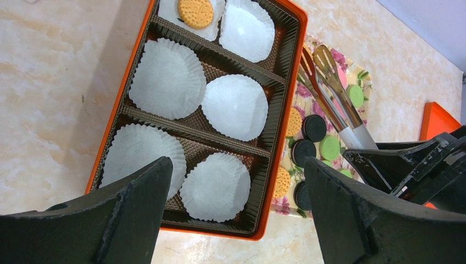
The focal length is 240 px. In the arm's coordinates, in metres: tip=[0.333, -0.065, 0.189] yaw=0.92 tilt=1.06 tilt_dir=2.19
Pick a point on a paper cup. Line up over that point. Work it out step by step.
Paper cup: at (216, 26)
Spot straight below the gripper: (177, 161)
Gap right in the image ~ 0.049 m
Gap up in the image ~ 0.185 m
Image right, in the arm's axes = (cos(yaw), sin(yaw)) = (cos(0.92), sin(0.92)) = (0.606, 0.796)
Image up, in the arm's axes = (-sin(yaw), cos(yaw)) = (-0.796, 0.606)
Move = gap right * image right + gap up * image up = 0.049 * (0.606, 0.796) + 0.185 * (-0.796, 0.606) = (-0.118, 0.151) m
New position = tip + move = (0.333, -0.065) + (-0.118, 0.151) = (0.215, 0.086) m
Length of the move = sqrt((-0.118)**2 + 0.151**2) = 0.192 m
Already lined up (within 0.02 m)? 0.192 >= 0.02, so no
